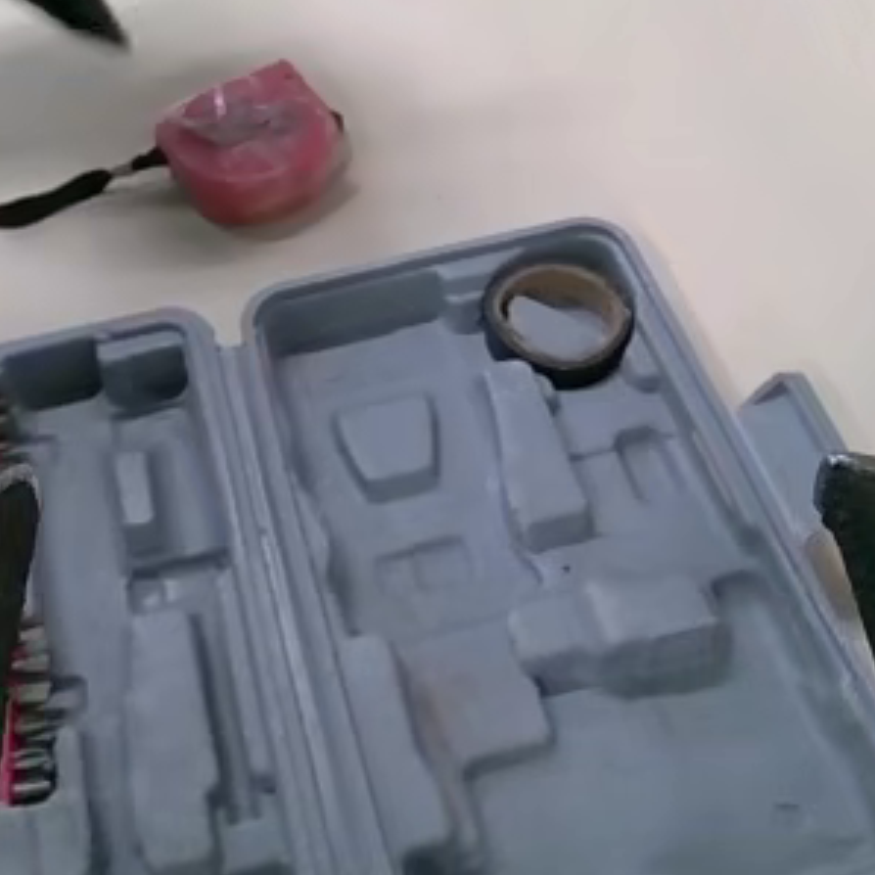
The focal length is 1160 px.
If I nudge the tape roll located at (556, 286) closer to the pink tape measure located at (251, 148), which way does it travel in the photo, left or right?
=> left
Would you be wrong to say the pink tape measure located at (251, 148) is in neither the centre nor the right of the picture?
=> no
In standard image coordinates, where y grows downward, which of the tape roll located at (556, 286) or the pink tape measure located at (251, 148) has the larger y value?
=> the tape roll
